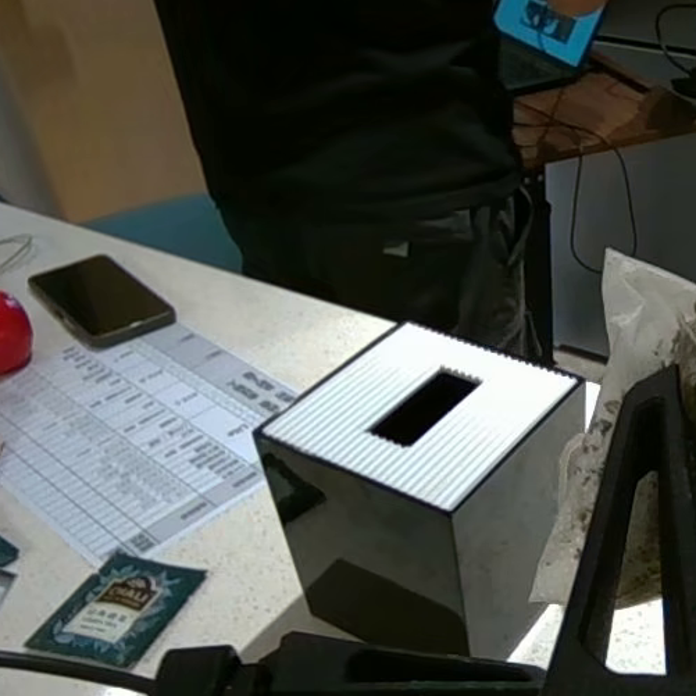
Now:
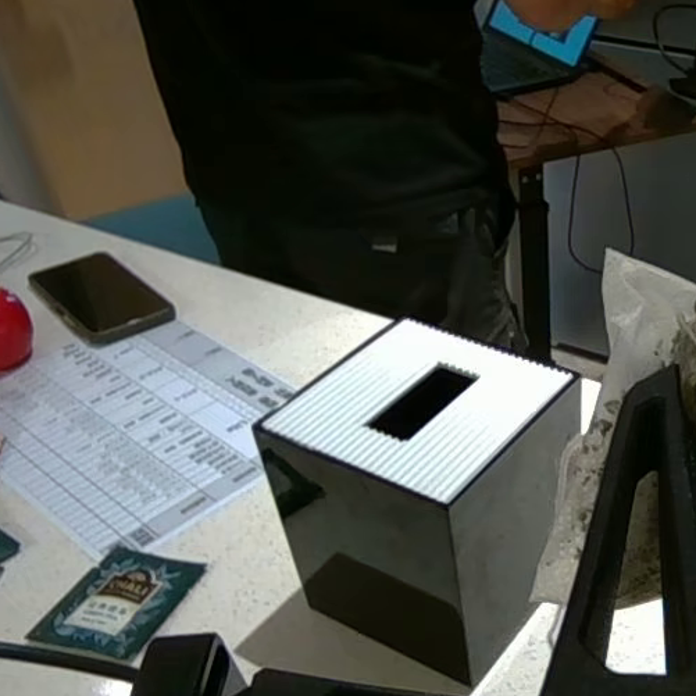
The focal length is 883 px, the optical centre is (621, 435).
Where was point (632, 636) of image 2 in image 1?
[636, 642]
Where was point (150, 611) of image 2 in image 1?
[150, 619]
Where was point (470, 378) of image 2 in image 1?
[472, 383]
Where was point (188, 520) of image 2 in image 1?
[188, 525]
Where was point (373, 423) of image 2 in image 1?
[374, 428]
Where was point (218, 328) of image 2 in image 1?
[219, 331]
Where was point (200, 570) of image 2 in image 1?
[201, 576]
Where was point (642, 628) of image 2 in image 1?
[645, 632]
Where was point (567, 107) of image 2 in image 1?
[570, 108]
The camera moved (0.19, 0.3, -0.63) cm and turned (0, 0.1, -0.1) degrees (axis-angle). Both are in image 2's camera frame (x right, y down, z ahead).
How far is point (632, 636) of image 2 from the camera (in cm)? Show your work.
In image 1: (636, 642)
Lens distortion: small
Without the rotation = (636, 642) rotated by (0, -0.1, 0.1) degrees = (634, 642)
Parallax in y = 642 - 636 = 6 px, too small to triangulate
Estimated depth ≈ 55.9 cm
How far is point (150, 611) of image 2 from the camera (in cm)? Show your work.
In image 1: (150, 619)
Lens distortion: small
Without the rotation = (150, 619) rotated by (0, -0.1, 0.1) degrees = (148, 618)
Parallax in y = 618 - 611 = 7 px, too small to triangulate
Estimated depth ≈ 57.7 cm
